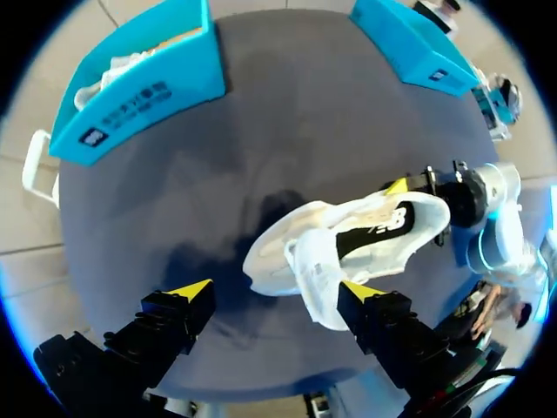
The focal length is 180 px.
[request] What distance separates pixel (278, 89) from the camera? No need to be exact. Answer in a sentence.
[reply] From the viewpoint of this photo, pixel (278, 89) is 27 centimeters away.
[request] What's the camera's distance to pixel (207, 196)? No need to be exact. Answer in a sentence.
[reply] From the lens, pixel (207, 196) is about 26 centimeters away.
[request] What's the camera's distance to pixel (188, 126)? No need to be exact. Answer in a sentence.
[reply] The distance between the lens and pixel (188, 126) is 26 centimeters.
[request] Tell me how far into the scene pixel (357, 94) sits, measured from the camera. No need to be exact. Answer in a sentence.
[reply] The distance from the camera to pixel (357, 94) is 28 centimeters.
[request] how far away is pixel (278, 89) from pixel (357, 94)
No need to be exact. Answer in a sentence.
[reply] Taking depth into account, pixel (357, 94) and pixel (278, 89) are 15 centimeters apart.
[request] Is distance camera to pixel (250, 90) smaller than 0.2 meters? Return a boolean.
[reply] False
